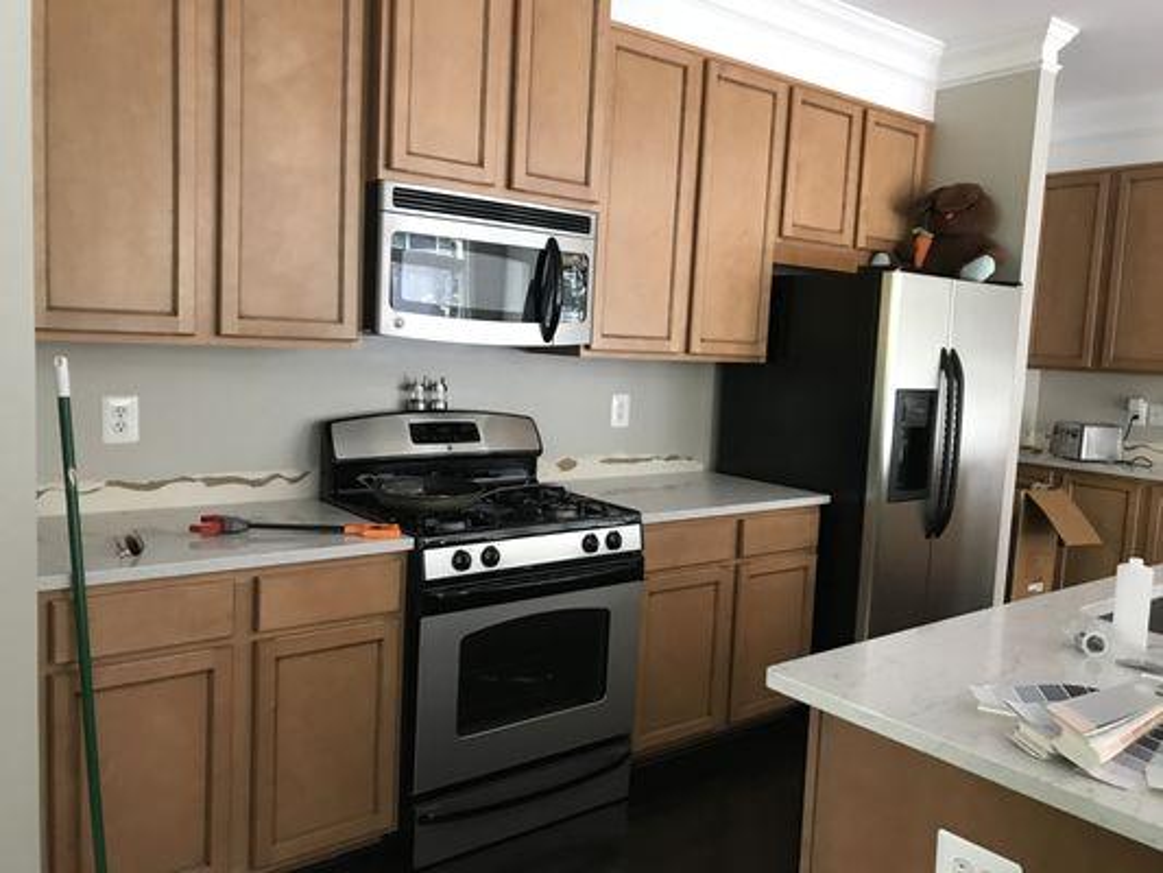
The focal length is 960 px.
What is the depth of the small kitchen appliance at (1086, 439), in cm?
471.1
